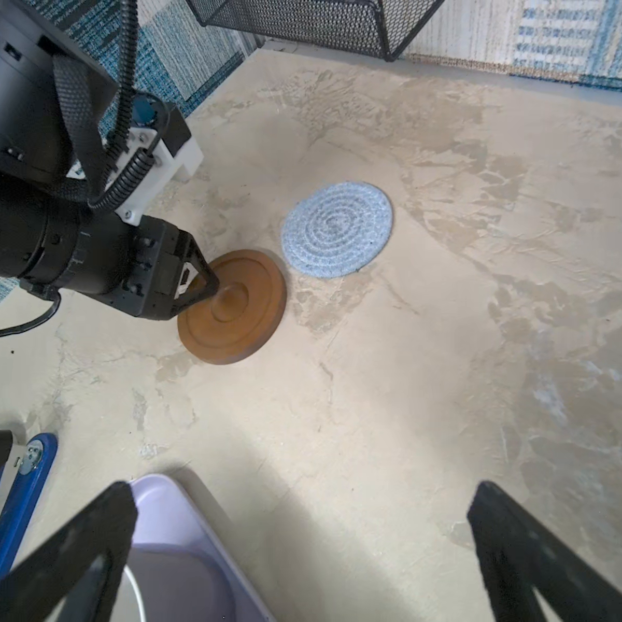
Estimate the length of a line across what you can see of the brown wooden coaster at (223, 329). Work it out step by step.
Real size ≈ 10.7 cm
Opposite edges: (204, 360), (267, 255)
Apparent size = sqrt((267 - 204)^2 + (360 - 255)^2) = 122 px
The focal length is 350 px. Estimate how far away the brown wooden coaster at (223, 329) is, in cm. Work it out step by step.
Distance from the camera = focal length * real size / apparent size = 350 * 10.7 / 122 = 30.7 cm
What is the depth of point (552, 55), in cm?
33.7
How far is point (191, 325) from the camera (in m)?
0.331
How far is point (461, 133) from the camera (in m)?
0.337
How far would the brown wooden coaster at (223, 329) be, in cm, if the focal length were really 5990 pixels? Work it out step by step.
Distance from the camera = focal length * real size / apparent size = 5990 * 10.7 / 122 = 525.4 cm
